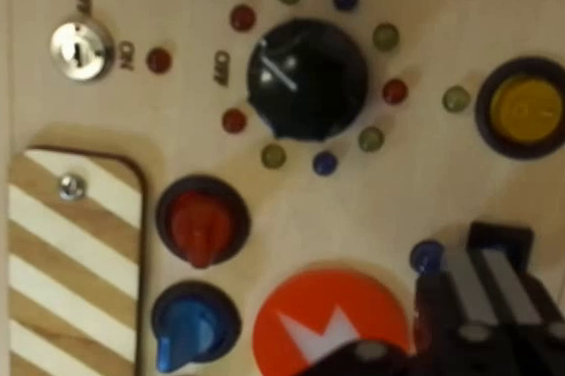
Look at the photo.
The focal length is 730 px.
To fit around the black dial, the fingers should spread 1.0 inches.
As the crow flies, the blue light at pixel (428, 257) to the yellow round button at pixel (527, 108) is 1.6 inches.
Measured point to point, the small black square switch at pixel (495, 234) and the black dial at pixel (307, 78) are 2.3 inches apart.
